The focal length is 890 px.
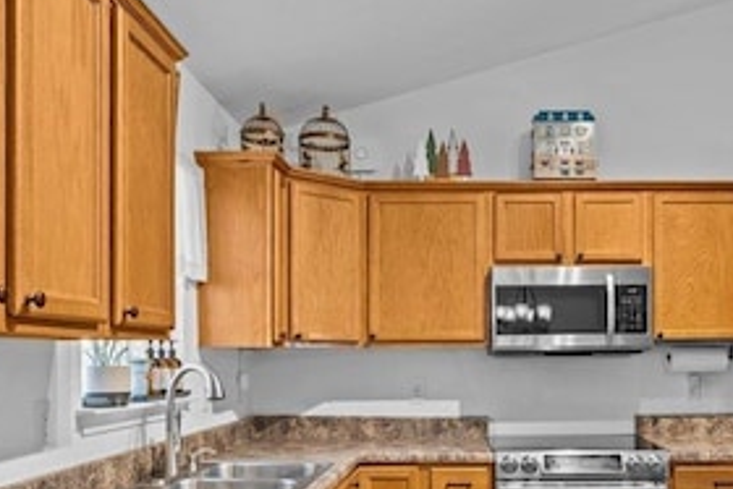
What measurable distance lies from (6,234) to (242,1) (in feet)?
5.99

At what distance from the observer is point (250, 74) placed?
3.87m

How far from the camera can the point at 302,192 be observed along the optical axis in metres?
4.02

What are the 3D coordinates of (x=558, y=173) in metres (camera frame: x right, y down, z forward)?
(0.93, -0.33, 4.25)

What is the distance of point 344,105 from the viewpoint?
4.61 metres

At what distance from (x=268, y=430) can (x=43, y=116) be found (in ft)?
9.86

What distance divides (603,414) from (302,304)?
165 centimetres

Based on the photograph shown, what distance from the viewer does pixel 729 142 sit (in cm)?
447

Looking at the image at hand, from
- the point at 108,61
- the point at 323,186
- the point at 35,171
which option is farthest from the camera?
the point at 323,186

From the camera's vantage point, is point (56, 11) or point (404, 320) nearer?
point (56, 11)

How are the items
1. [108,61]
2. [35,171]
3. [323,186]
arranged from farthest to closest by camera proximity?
[323,186]
[108,61]
[35,171]

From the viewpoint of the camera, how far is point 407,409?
177 inches

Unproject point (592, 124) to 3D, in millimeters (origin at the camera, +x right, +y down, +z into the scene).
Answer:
(1116, -582, 4343)

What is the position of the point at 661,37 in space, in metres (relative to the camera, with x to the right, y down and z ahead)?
(1.52, -1.05, 4.56)

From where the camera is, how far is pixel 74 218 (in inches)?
70.9

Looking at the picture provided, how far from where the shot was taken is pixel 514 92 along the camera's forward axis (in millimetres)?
4602

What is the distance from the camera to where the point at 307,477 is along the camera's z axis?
3087 mm

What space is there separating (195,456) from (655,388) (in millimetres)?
2360

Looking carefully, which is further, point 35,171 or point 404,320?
point 404,320

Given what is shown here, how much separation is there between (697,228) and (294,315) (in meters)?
1.90

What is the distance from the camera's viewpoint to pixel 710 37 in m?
4.55

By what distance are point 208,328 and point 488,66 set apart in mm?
1987

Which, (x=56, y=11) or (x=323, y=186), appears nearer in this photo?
(x=56, y=11)
